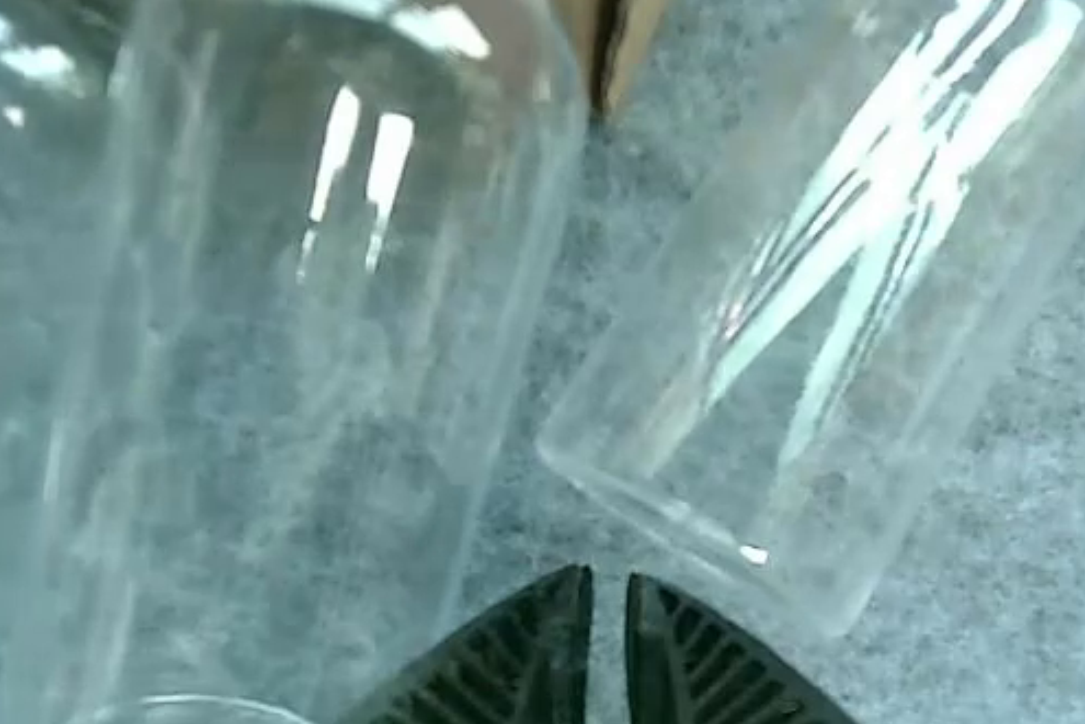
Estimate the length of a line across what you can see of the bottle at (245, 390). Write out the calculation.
Physical size ~ 5.5 cm
Edge pixels: (73, 358), (501, 439)
Size in the image = sqrt((501 - 73)**2 + (439 - 358)**2) = 436 px
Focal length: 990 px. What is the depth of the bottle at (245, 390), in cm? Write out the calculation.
Depth = focal length * physical size / size in the image = 990 * 5.5 / 436 = 12.5 cm
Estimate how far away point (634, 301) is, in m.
0.136
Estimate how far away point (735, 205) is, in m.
0.139
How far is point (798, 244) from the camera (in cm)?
14.0
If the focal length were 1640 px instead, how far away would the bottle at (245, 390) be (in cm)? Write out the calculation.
Depth = focal length * physical size / size in the image = 1640 * 5.5 / 436 = 20.7 cm
